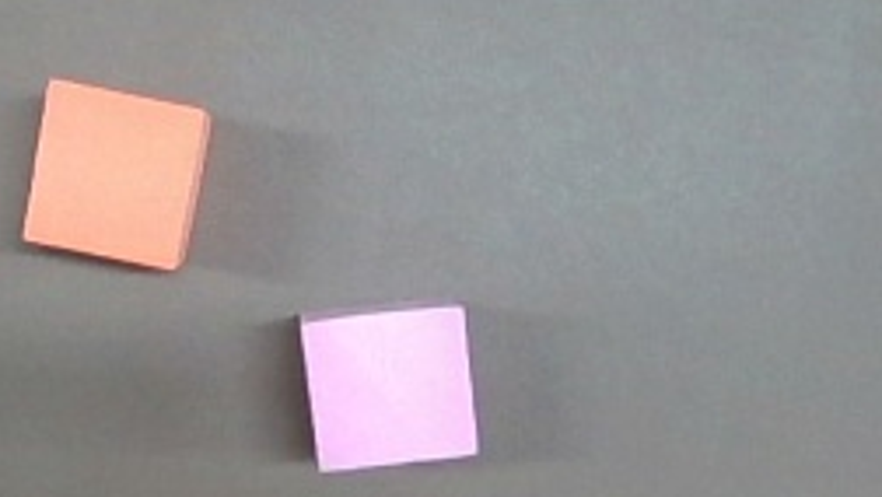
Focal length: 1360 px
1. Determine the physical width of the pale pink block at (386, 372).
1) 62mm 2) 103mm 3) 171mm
1) 62mm
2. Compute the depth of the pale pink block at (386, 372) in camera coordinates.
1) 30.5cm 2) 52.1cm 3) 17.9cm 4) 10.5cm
2) 52.1cm
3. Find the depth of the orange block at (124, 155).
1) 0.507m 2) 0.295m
1) 0.507m
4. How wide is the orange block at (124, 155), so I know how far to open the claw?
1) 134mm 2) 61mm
2) 61mm
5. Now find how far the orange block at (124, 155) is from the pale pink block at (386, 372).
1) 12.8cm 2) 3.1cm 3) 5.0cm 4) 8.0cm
1) 12.8cm
